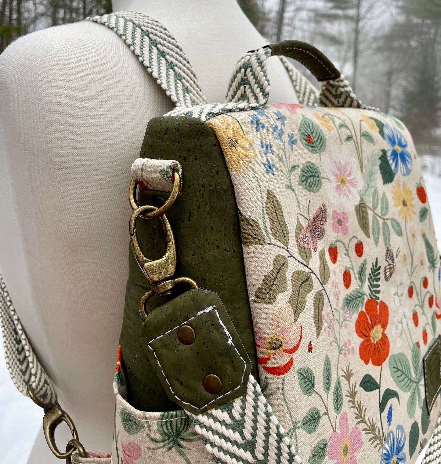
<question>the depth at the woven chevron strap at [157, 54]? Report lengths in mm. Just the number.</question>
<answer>415</answer>
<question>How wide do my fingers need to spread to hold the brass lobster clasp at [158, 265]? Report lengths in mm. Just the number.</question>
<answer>24</answer>
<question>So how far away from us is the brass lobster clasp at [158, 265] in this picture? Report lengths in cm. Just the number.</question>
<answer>34.6</answer>
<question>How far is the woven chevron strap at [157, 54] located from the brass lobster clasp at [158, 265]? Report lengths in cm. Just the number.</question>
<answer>15.4</answer>
